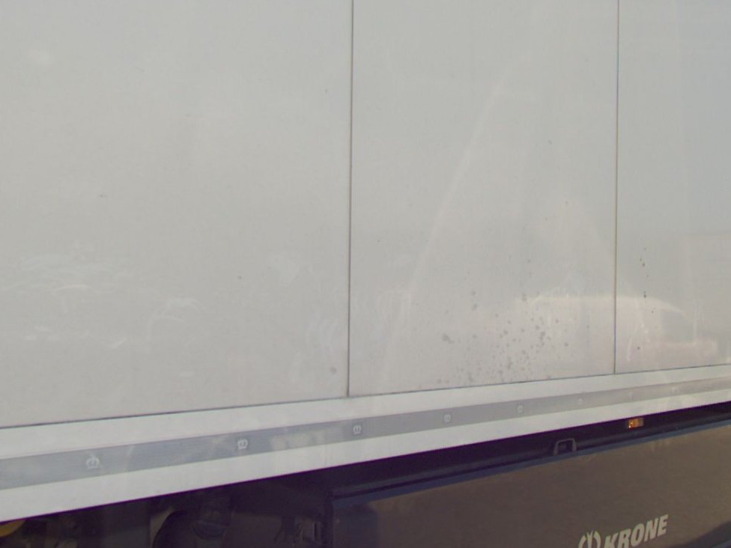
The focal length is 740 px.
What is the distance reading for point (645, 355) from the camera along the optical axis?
2719 mm

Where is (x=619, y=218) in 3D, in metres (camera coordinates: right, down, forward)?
(0.90, -0.19, 2.62)

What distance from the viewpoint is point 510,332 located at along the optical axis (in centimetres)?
220

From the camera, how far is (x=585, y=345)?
2.44 m

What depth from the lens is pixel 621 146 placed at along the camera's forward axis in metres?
2.62

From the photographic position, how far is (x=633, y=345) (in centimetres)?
263

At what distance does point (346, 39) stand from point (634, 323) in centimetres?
169

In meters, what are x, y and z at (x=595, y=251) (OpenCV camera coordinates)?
(0.79, -0.07, 2.55)

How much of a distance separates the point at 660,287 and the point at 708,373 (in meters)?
0.43

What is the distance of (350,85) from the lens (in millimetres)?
1512

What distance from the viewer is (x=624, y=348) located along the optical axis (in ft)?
8.55

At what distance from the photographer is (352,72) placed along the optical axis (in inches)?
58.8

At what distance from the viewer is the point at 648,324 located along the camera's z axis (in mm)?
2732

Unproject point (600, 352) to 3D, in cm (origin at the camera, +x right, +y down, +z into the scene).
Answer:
(80, 26, 251)
